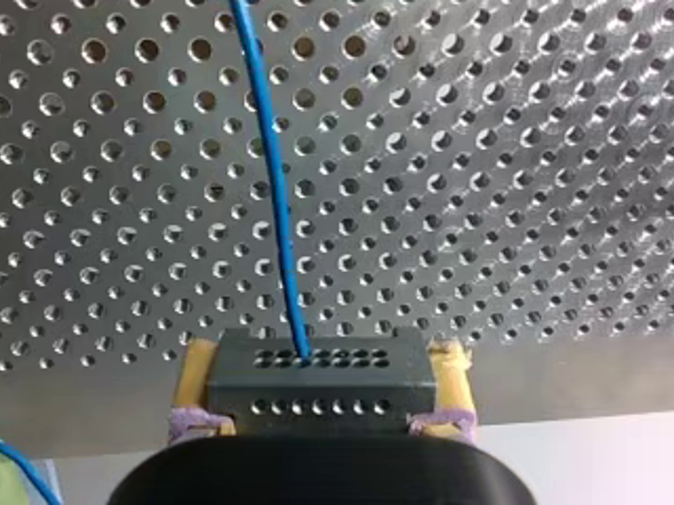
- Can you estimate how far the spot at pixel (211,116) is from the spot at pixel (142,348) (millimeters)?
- Close to 123 millimeters.
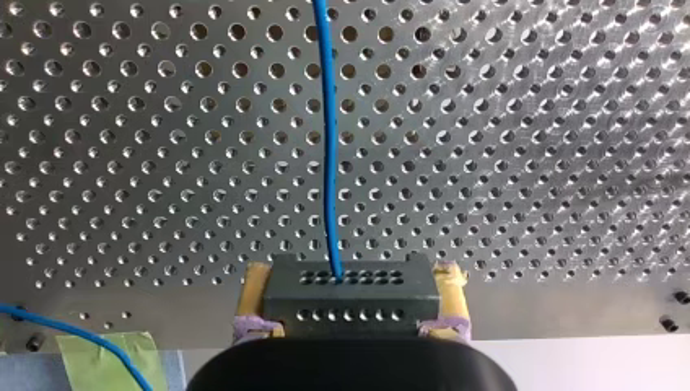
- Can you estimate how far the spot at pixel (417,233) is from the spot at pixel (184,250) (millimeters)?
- Close to 158 millimeters.
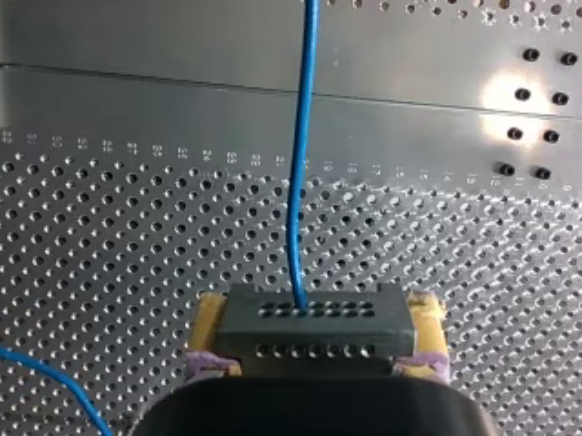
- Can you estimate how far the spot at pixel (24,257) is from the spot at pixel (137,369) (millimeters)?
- Close to 129 millimeters.
